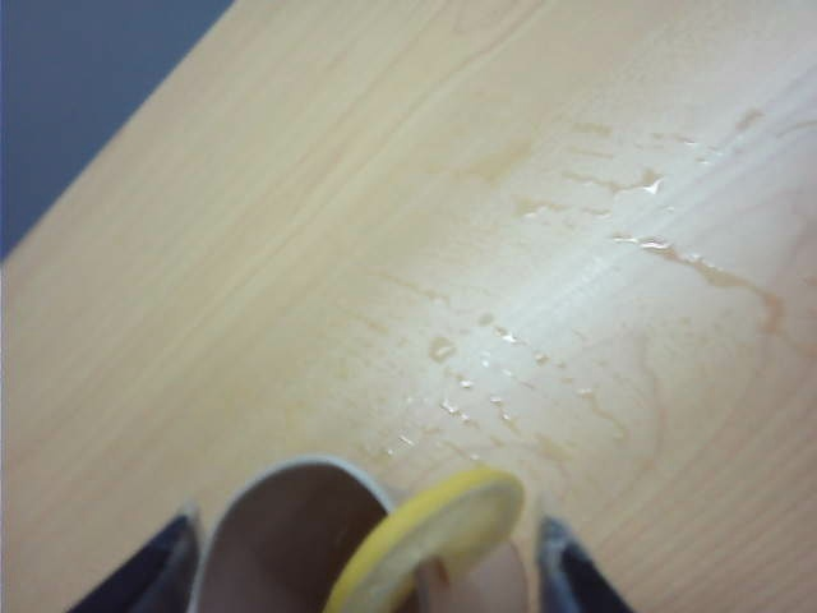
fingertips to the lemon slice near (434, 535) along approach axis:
0.020 m.
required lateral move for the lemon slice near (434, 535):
Right.
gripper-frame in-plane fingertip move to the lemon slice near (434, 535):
Right 0.012 m, down 0.022 m.
